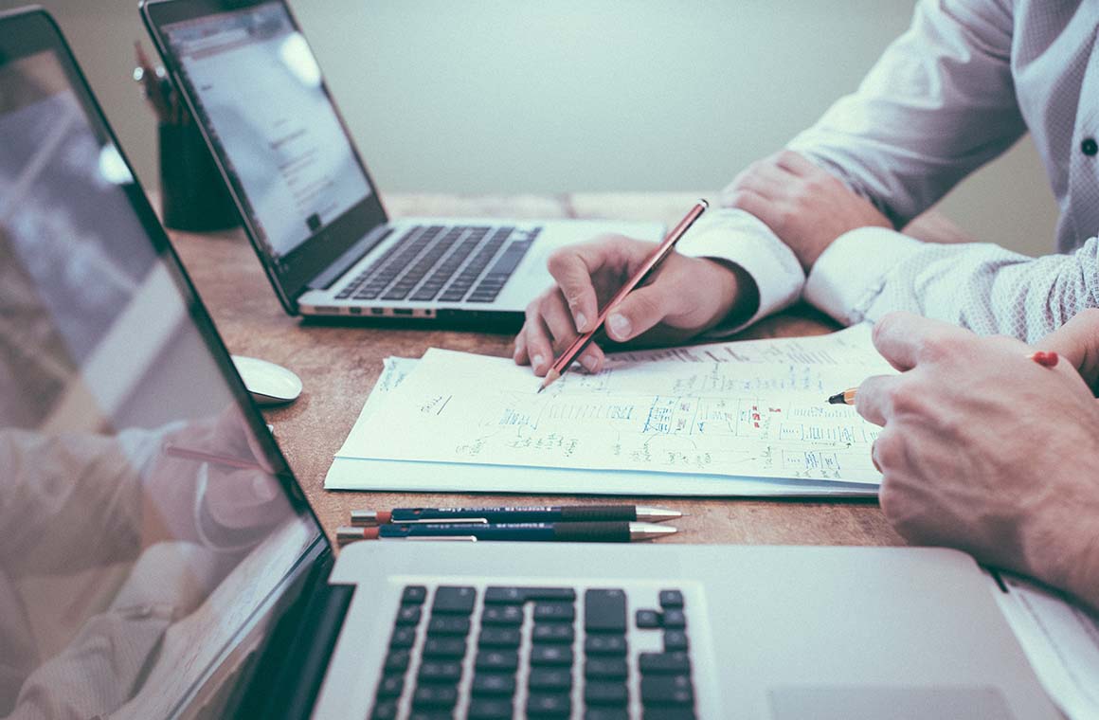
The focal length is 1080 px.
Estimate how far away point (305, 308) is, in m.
0.704
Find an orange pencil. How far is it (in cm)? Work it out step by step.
Location: (624, 290)
Endpoints: (538, 391), (706, 203)
Apparent span = sqrt((706 - 538)**2 + (391 - 203)**2) = 252 px
Real span ~ 14.7 cm
Distance from the camera = focal length * real span / apparent span = 1080 * 14.7 / 252 = 63.0 cm
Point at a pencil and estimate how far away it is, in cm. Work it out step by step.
Location: (1035, 356)
Endpoints: (828, 400), (1056, 356)
Apparent span = sqrt((1056 - 828)**2 + (400 - 356)**2) = 232 px
Real span ~ 10.3 cm
Distance from the camera = focal length * real span / apparent span = 1080 * 10.3 / 232 = 47.9 cm
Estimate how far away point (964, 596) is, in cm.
42.8
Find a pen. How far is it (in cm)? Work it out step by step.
Location: (511, 532)
Endpoints: (336, 532), (673, 529)
Apparent span = sqrt((673 - 336)**2 + (532 - 529)**2) = 337 px
Real span ~ 14.7 cm
Distance from the camera = focal length * real span / apparent span = 1080 * 14.7 / 337 = 47.1 cm
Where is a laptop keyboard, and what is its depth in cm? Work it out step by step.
Location: (444, 265)
Endpoints: (336, 294), (541, 230)
Apparent span = sqrt((541 - 336)**2 + (294 - 230)**2) = 215 px
Real span ~ 15.1 cm
Distance from the camera = focal length * real span / apparent span = 1080 * 15.1 / 215 = 75.9 cm
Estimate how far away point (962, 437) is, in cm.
46.5
